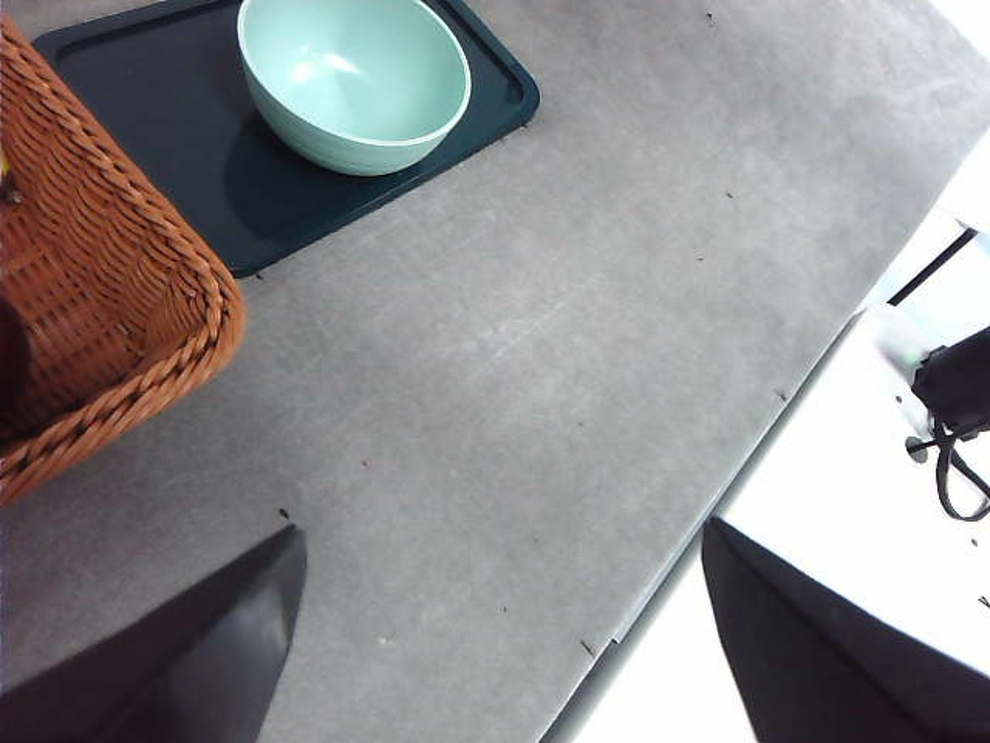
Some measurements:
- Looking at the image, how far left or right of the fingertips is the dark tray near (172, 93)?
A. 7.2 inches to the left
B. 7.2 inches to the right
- A
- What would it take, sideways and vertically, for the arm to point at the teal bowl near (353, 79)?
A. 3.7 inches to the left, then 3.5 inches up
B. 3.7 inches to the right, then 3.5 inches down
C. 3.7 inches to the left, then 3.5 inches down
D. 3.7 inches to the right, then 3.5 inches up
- A
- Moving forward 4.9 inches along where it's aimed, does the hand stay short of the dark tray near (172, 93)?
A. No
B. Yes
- B
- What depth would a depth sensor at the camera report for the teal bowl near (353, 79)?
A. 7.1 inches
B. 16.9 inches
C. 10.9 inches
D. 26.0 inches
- B
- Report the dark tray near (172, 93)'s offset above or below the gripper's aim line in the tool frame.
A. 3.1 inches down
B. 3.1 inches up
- B
